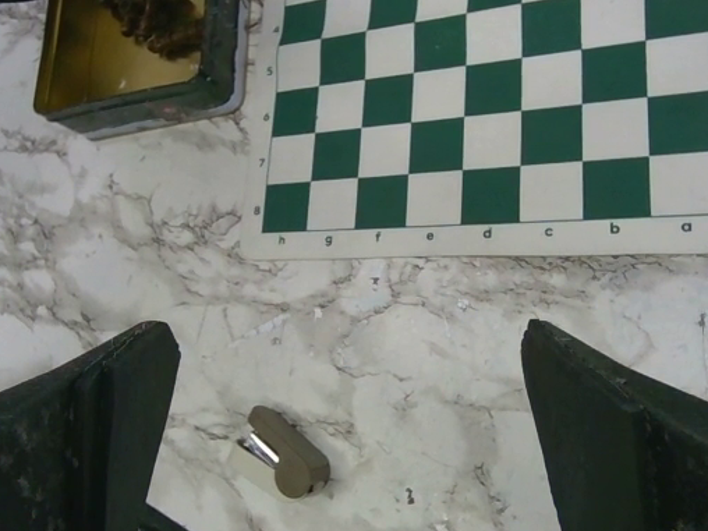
Straight-line range from the fingertips to the board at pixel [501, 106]: 28.5 cm.
